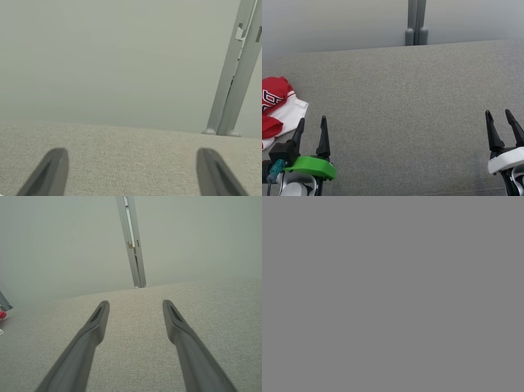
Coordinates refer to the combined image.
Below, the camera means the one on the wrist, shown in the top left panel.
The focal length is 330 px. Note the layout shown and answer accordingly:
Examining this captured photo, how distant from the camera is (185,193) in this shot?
0.339m

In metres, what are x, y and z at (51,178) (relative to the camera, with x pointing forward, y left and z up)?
(0.090, 0.023, -0.023)

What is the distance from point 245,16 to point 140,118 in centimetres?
32.2

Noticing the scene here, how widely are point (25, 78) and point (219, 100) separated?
1.505 feet

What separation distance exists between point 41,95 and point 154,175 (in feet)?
1.519

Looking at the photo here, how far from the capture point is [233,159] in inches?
16.91

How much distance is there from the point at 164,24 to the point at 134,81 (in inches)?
5.53

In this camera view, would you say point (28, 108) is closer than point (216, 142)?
No

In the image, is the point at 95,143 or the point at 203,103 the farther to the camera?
the point at 203,103

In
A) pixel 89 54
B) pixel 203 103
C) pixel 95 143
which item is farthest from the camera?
pixel 203 103

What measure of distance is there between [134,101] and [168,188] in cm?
44.4

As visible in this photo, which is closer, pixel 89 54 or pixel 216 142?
pixel 216 142

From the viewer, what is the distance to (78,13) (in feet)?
2.289

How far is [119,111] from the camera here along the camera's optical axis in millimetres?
785

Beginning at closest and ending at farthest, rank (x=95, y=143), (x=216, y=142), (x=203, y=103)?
(x=95, y=143), (x=216, y=142), (x=203, y=103)

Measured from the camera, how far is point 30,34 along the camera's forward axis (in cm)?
70.5

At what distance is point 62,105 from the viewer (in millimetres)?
768

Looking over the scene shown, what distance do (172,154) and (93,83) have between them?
1.238 ft

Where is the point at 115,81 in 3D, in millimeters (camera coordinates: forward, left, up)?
(757, 36, 38)

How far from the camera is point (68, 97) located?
760mm

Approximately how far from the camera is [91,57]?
73.2 cm

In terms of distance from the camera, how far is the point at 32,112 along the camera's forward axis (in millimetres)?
763

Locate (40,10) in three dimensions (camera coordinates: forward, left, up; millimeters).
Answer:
(689, 187, 179)
